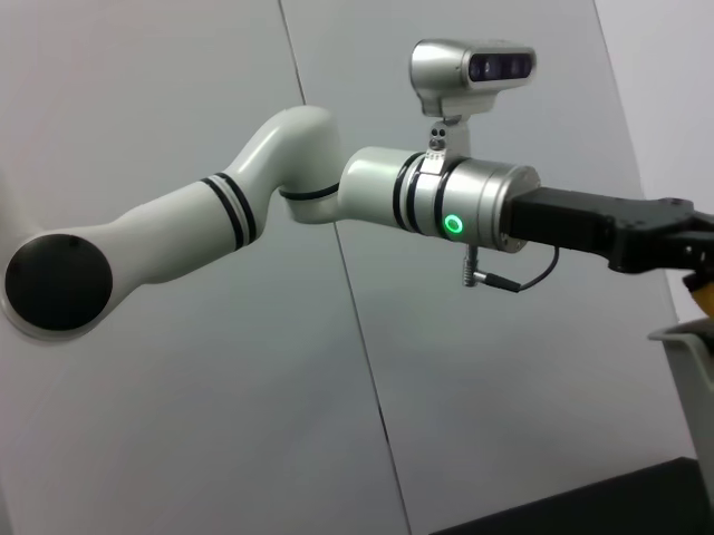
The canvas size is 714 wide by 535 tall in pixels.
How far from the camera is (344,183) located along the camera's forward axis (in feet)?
1.706

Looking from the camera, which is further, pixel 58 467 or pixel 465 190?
pixel 58 467

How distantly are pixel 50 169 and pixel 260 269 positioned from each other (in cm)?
23.9

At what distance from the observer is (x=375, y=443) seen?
75.0 centimetres

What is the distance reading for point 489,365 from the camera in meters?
0.784

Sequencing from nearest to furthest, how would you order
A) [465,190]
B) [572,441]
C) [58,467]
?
[465,190]
[58,467]
[572,441]

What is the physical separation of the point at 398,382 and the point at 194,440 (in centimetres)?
22.9

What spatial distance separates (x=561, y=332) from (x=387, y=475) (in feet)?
0.868

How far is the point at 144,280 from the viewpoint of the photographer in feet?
1.471

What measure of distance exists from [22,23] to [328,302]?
0.439 m

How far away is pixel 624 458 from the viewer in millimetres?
802

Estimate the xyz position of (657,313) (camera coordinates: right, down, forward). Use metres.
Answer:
(0.357, 0.053, 0.830)

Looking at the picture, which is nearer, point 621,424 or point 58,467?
point 58,467

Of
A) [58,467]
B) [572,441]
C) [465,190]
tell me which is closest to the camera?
[465,190]

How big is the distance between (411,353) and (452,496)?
16.5cm

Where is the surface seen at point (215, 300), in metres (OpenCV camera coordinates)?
(-0.161, 0.032, 0.732)

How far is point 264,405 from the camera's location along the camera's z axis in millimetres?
731

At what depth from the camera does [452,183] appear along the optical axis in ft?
1.532

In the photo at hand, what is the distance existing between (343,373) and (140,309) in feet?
0.749

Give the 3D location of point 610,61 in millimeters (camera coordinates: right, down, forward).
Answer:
(306, -259, 846)

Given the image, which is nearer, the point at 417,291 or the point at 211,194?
the point at 211,194

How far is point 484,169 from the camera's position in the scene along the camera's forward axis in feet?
1.527

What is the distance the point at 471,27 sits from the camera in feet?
2.719
